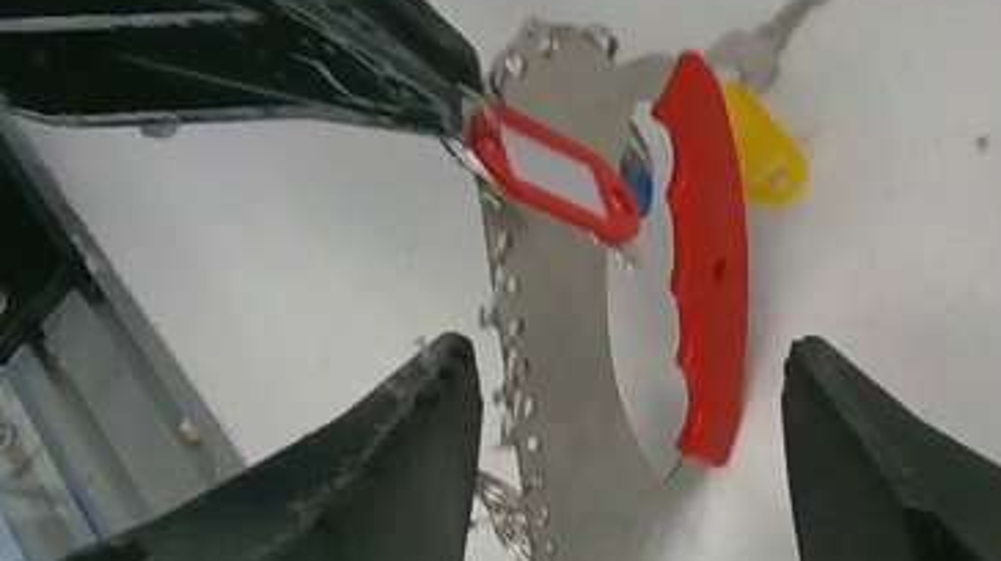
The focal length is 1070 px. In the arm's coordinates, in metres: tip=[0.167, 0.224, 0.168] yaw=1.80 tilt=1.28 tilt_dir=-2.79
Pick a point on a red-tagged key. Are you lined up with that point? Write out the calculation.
Red-tagged key: pixel (543, 169)
Where the gripper would land if it went straight down: (860, 497)
Offset right in the image ≈ -0.030 m
Offset up in the image ≈ 0.046 m
Image right, in the arm's axes = (cos(yaw), sin(yaw)) = (cos(1.80), sin(1.80)) = (-0.227, 0.974)
Image up, in the arm's axes = (-sin(yaw), cos(yaw)) = (-0.974, -0.227)
Move = offset right × image right + offset up × image up = -0.030 × (-0.227, 0.974) + 0.046 × (-0.974, -0.227) = (-0.038, -0.040) m
Target = tip + move = (0.167, 0.224) + (-0.038, -0.040) = (0.129, 0.184) m
Distance to move = √((-0.038)² + (-0.040)²) = 0.055 m
Lined up (within 0.02 m)? 0.055 ≥ 0.02, so no
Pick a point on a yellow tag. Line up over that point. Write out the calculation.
Yellow tag: pixel (776, 169)
Where the gripper would land if it went straight down: (860, 497)
Offset right in the image ≈ -0.017 m
Offset up in the image ≈ 0.096 m
Image right, in the arm's axes = (cos(yaw), sin(yaw)) = (cos(1.80), sin(1.80)) = (-0.227, 0.974)
Image up, in the arm's axes = (-sin(yaw), cos(yaw)) = (-0.974, -0.227)
Move = offset right × image right + offset up × image up = -0.017 × (-0.227, 0.974) + 0.096 × (-0.974, -0.227) = (-0.090, -0.038) m
Target = tip + move = (0.167, 0.224) + (-0.090, -0.038) = (0.077, 0.186) m
Distance to move = √((-0.090)² + (-0.038)²) = 0.098 m
Lined up already (within 0.02 m)? 0.098 ≥ 0.02, so no
